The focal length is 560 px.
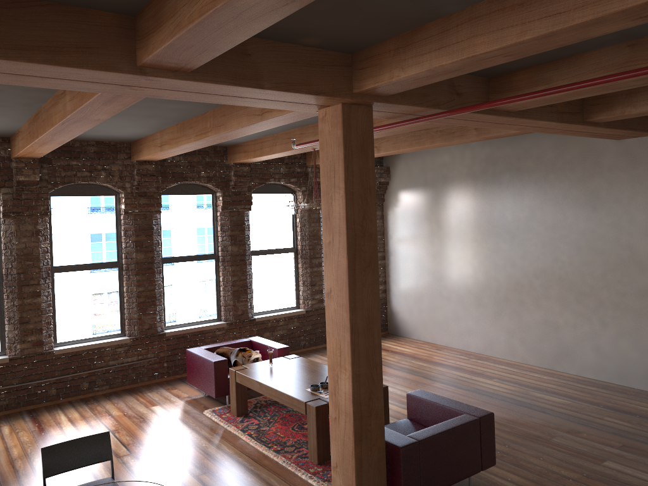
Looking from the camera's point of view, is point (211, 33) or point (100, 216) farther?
point (100, 216)

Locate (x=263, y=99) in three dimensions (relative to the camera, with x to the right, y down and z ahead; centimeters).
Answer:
(-40, -78, 371)

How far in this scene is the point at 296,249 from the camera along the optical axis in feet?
31.4

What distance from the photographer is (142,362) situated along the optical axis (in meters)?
7.85

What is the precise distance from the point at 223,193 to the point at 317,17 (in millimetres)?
5743

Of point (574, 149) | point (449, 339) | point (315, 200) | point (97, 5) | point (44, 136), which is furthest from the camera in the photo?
point (449, 339)

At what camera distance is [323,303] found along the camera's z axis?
382 inches

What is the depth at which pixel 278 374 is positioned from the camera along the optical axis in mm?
6194

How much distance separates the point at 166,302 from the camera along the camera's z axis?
8.24m

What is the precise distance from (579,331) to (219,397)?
4.78m

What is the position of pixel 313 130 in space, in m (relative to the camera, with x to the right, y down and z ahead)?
(-0.13, -1.04, 6.75)

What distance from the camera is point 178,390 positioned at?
7557 millimetres

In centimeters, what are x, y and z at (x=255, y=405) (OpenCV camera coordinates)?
(-83, 228, 678)

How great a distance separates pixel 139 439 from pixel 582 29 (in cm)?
558

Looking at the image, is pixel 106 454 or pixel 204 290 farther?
pixel 204 290

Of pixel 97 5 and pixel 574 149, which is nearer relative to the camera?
pixel 97 5

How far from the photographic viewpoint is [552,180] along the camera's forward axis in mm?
7732

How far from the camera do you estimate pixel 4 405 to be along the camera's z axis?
270 inches

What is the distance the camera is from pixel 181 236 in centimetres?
842

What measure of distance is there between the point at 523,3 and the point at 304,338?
7.51m

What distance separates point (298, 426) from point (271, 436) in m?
0.37

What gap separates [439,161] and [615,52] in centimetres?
556

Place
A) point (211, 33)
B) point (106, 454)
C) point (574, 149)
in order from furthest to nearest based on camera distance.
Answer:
point (574, 149)
point (106, 454)
point (211, 33)
